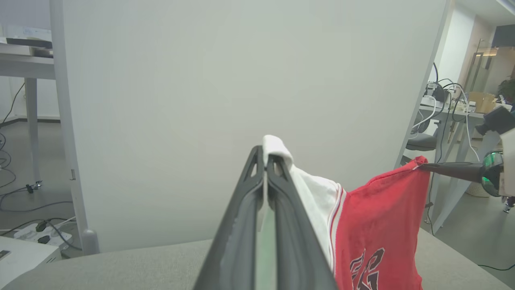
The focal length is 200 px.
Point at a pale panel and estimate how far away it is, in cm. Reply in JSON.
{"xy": [242, 80], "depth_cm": 58.2}
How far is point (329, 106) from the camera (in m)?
0.69
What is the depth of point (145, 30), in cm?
48.2
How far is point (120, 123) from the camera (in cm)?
53.4
